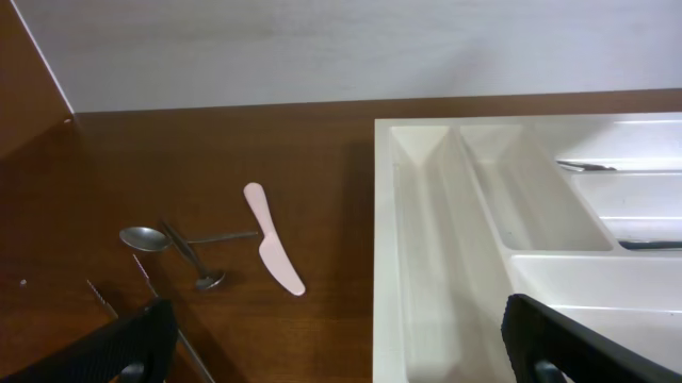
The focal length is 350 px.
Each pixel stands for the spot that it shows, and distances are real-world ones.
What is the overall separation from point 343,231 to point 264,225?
0.082 m

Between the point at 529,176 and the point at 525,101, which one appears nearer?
the point at 529,176

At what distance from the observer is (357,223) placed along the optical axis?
351 millimetres

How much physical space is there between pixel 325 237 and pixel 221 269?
0.100m

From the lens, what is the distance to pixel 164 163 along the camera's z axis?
0.472 metres

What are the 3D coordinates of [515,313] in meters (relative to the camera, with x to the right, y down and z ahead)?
(0.045, 0.032, 0.090)

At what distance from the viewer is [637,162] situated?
15.89 inches

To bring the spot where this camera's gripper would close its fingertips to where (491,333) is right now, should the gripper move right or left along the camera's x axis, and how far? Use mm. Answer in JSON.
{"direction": "right", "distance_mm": 108}

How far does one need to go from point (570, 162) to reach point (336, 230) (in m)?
0.297

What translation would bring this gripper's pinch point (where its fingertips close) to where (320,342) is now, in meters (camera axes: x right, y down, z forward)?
(-0.016, 0.076, 0.157)

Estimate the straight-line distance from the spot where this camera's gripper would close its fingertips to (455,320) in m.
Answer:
0.196

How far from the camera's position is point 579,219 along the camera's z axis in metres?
0.286

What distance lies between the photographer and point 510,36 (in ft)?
1.772

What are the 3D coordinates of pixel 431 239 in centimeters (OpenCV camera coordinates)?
(8.4, 4.5, 33.0)

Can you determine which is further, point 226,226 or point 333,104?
point 333,104

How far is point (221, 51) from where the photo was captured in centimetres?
57.4

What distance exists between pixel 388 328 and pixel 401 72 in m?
0.471

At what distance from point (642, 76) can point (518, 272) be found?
538 millimetres

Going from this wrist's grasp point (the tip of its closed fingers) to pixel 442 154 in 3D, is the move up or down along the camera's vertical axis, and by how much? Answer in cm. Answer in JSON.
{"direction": "up", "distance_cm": 7.9}

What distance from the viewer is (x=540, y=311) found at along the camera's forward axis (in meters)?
0.080

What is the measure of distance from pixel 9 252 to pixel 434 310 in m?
0.421

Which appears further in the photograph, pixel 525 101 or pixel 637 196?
pixel 525 101

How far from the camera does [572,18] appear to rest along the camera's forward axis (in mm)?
522

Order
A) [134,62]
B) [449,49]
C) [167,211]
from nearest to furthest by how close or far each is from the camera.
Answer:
[167,211]
[449,49]
[134,62]

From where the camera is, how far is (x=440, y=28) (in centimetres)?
53.9

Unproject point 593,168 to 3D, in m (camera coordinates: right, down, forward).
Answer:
(0.291, -0.028, 0.399)

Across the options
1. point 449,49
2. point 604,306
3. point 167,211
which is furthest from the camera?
point 449,49
